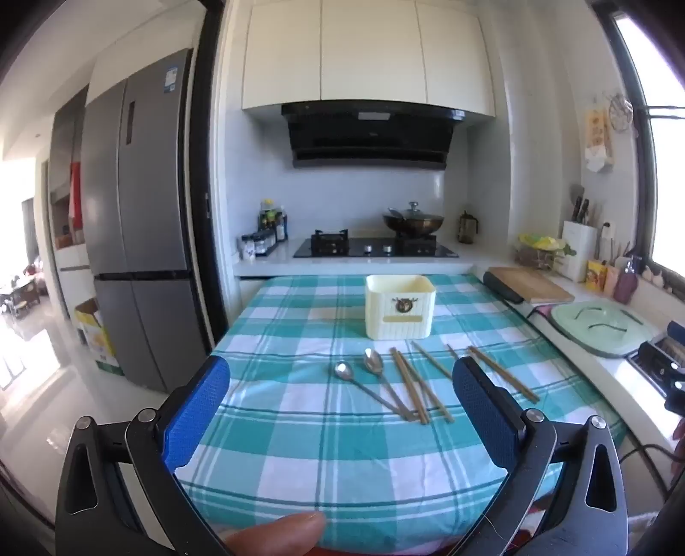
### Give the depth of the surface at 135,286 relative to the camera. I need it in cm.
Around 104.3 cm

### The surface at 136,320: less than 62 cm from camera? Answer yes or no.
No

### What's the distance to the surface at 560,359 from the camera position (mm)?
Around 455 mm

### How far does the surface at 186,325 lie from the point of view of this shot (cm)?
Around 109.2 cm

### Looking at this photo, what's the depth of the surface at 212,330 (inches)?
Around 42.8 in

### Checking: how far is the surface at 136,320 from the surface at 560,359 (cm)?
Around 176.4 cm

